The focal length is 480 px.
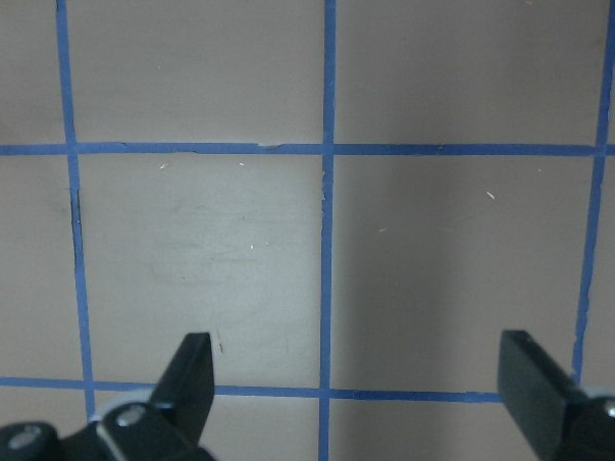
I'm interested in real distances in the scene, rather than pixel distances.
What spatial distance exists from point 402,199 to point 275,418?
0.835 feet

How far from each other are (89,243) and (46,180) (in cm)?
7.2

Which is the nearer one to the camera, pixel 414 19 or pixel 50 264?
pixel 414 19

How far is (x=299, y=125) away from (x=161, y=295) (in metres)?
0.212

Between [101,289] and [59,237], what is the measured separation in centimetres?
6.4

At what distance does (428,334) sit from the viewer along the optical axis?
457 millimetres

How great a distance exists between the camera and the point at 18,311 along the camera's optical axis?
1.599ft

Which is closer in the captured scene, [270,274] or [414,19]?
[414,19]

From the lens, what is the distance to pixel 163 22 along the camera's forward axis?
1.395 ft

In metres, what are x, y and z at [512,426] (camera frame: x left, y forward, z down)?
(-0.203, 0.468, 0.194)

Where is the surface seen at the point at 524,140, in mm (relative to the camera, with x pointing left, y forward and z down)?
(-193, 418, -80)

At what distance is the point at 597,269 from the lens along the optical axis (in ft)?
1.421

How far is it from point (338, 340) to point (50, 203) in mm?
307

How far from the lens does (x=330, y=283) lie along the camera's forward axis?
45.6 centimetres

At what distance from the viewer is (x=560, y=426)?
10.5 cm

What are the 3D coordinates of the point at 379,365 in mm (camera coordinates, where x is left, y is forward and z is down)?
(-71, 467, 132)

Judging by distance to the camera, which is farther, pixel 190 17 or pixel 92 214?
pixel 92 214

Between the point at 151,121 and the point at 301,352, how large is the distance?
0.261 m

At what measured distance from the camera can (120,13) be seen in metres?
0.427

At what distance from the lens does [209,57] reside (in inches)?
16.82

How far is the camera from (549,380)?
0.111 metres

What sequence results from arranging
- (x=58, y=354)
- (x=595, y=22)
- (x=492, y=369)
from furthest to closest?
(x=58, y=354)
(x=492, y=369)
(x=595, y=22)

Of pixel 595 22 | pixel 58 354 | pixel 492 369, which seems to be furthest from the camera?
pixel 58 354
